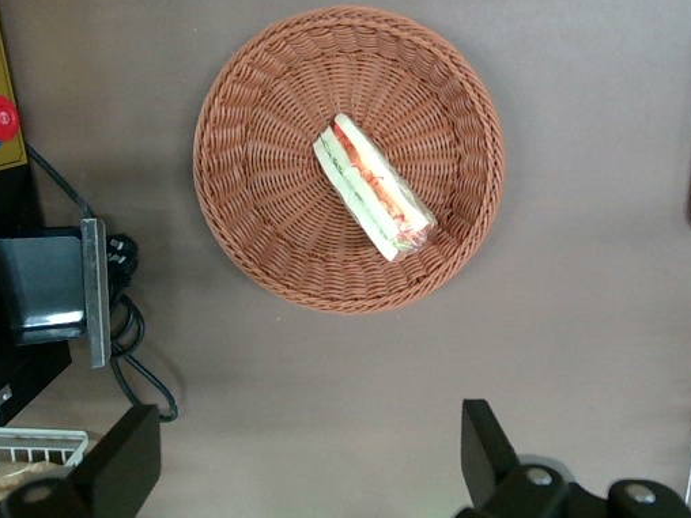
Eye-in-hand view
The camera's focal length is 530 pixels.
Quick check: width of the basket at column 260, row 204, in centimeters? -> 29.2
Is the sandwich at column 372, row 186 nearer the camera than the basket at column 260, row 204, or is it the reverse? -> sandwich
